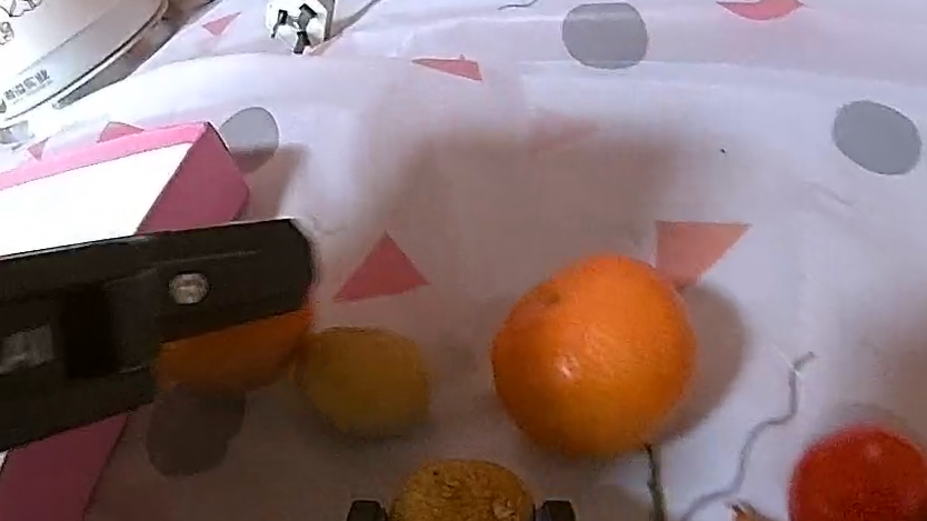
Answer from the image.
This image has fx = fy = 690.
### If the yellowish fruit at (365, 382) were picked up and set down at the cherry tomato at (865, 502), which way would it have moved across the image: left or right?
Right.

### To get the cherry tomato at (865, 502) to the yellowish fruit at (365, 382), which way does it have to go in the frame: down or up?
Up.

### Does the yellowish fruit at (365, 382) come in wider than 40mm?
No.

